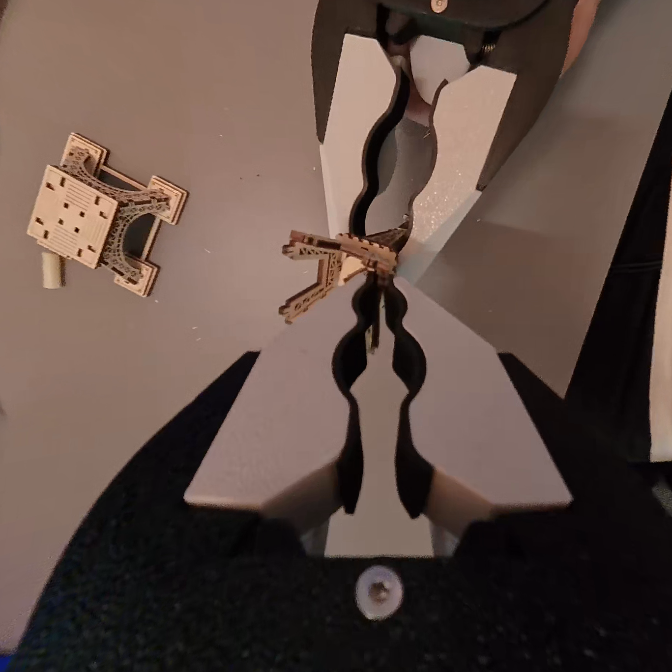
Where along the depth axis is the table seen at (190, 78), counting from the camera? Looks like 26.6 cm.
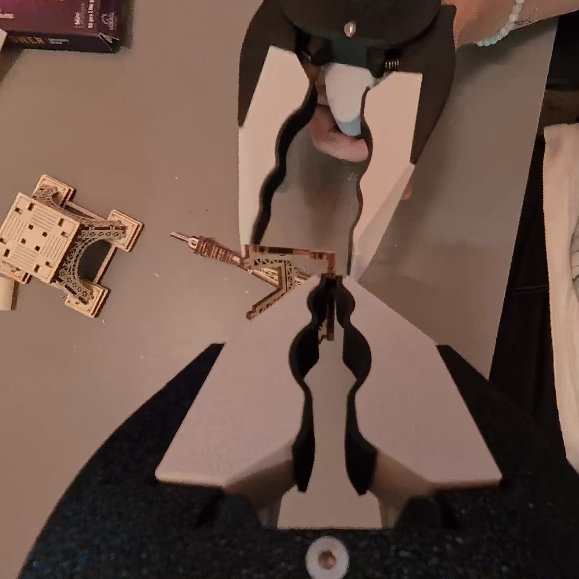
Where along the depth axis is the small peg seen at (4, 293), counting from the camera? Looks like 30.3 cm.
